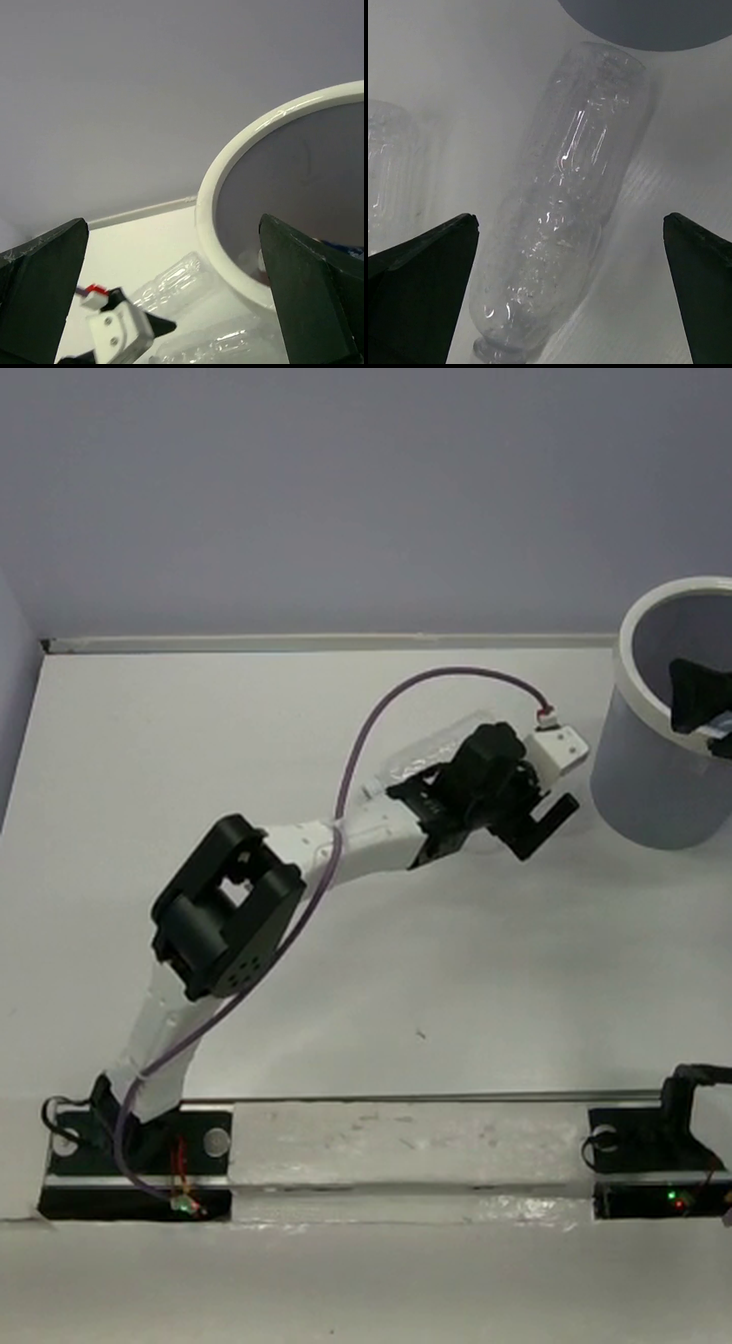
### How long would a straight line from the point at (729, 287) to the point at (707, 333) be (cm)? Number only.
2.4

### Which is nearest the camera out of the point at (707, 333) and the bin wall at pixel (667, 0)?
point at (707, 333)

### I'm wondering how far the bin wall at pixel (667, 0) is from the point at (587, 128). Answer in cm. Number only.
9.3

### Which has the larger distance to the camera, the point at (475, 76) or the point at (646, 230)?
point at (475, 76)

